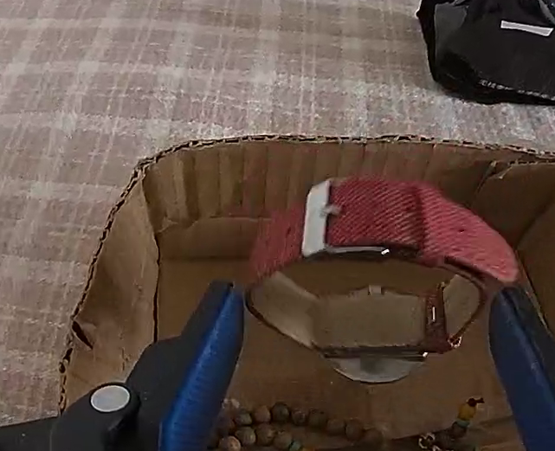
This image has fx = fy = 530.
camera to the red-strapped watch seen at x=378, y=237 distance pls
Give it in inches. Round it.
about 4 in
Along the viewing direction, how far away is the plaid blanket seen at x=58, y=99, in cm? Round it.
about 26 cm
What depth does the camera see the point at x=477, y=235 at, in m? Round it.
about 0.11 m
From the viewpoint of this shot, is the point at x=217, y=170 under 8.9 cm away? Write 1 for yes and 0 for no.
0
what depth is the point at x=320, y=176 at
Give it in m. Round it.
about 0.18 m
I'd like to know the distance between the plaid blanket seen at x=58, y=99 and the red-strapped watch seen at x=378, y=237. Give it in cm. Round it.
about 22 cm
